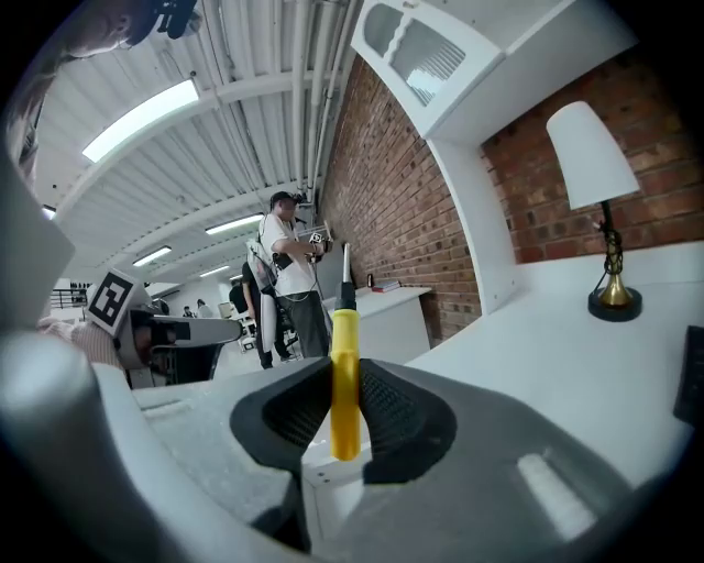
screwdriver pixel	(x=344, y=375)
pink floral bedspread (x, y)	not in view
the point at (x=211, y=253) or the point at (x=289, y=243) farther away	the point at (x=211, y=253)
